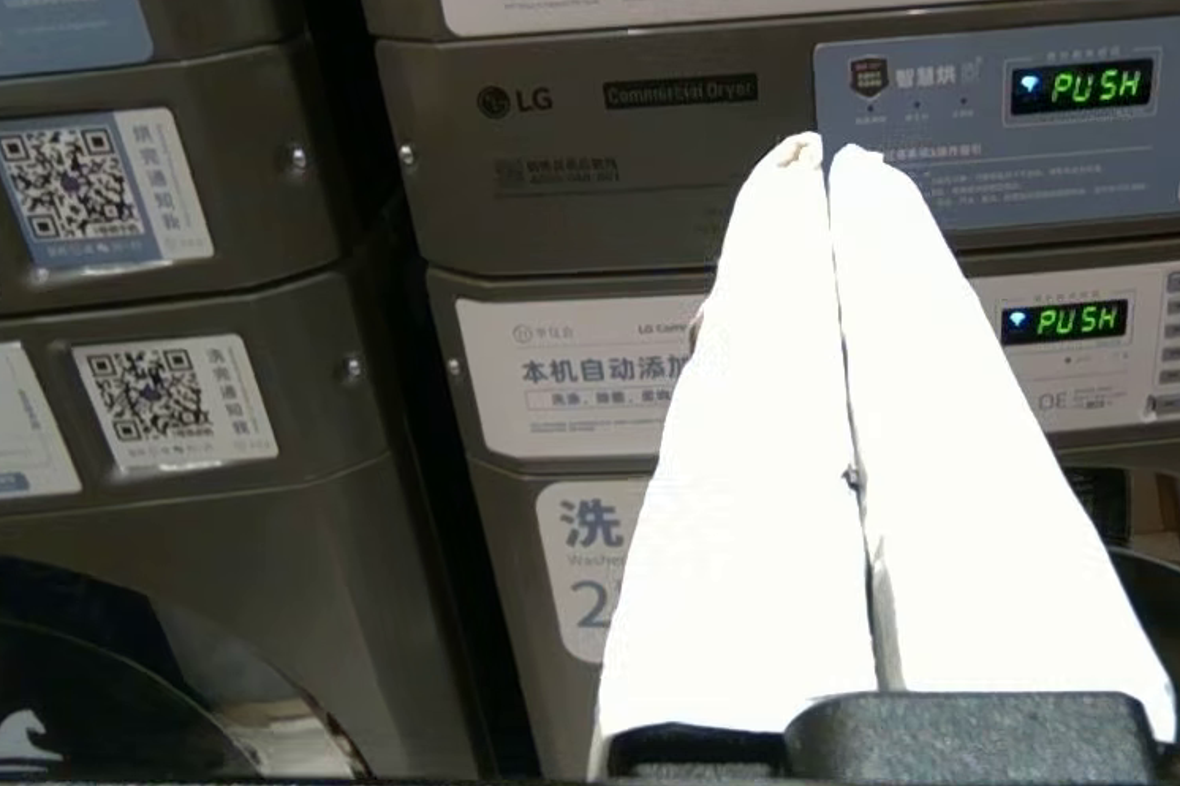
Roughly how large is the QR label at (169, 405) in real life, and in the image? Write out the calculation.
True size ≈ 9.7 cm
Endpoints: (94, 411), (262, 398)
Apparent size = √((262 - 94)² + (411 - 398)²) = 169 px
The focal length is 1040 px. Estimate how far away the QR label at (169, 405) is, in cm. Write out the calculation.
Distance from the camera = focal length × true size / apparent size = 1040 × 9.7 / 169 = 59.7 cm
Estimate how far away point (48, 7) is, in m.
0.51
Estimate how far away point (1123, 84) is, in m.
0.52
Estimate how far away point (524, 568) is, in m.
0.66
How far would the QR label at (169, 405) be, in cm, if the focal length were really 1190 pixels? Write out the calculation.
Distance from the camera = focal length × true size / apparent size = 1190 × 9.7 / 169 = 68.3 cm
